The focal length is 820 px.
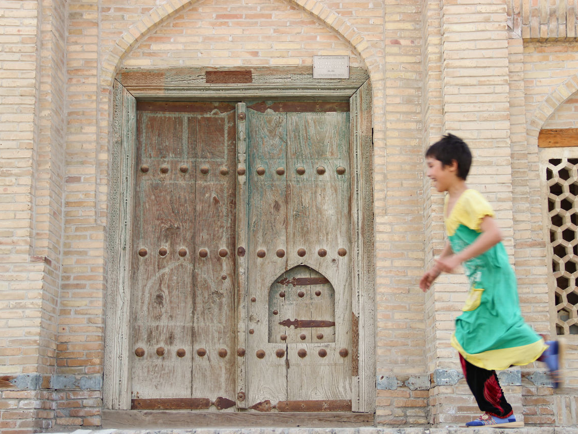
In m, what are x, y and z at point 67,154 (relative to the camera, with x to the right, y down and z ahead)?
(-1.74, -0.49, 6.48)

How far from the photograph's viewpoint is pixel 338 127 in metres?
6.90

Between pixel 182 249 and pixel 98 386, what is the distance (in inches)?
50.1

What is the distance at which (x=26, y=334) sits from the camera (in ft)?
19.0

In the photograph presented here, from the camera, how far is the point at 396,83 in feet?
21.5

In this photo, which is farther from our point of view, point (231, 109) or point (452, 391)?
point (231, 109)

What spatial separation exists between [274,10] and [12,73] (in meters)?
2.15

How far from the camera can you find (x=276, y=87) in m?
6.79

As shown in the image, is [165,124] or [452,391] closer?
[452,391]

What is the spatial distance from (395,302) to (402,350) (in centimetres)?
37

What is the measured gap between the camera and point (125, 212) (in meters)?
6.66

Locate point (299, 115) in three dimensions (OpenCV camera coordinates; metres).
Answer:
(0.09, -0.85, 6.94)

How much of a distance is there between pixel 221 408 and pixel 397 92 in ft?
9.36

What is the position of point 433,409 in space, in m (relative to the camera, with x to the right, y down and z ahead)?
(1.03, 1.37, 5.85)

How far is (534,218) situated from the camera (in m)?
6.27

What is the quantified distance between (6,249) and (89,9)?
83.1 inches

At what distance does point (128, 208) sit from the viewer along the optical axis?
667 cm

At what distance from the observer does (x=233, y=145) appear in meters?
6.87

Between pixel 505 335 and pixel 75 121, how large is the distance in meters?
4.12

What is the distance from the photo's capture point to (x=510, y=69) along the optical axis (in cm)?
640
